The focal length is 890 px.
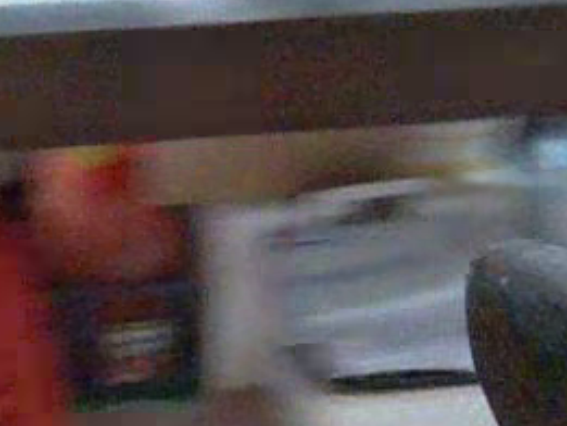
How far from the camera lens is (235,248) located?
106.4cm

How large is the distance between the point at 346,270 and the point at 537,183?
311mm

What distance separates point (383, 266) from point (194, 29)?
609mm

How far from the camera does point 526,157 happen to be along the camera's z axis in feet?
3.881

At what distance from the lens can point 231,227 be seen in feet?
3.438

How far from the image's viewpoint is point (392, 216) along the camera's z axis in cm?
106.1

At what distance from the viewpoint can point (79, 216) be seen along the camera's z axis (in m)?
1.032

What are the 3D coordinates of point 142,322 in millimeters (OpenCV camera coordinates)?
(-183, 141, 1125)

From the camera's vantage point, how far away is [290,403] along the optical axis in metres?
1.039

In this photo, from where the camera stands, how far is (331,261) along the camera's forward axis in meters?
0.987

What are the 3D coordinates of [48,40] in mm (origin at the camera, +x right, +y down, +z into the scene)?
(-108, -80, 393)

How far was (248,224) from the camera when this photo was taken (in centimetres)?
104.7

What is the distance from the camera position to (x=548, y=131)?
1227 mm

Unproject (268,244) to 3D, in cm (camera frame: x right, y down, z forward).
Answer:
(-2.1, 3.6, 104.0)
